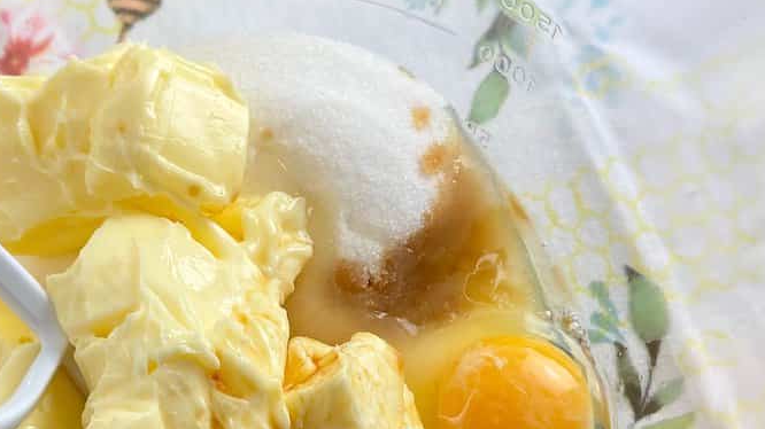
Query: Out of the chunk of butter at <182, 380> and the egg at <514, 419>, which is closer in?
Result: the chunk of butter
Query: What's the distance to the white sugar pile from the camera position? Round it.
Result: 36 cm
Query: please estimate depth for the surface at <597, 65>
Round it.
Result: 38 cm
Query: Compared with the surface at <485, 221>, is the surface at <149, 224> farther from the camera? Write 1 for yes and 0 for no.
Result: 0
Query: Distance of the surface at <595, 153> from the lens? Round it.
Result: 39 cm
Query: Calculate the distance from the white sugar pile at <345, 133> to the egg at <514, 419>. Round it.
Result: 8 cm
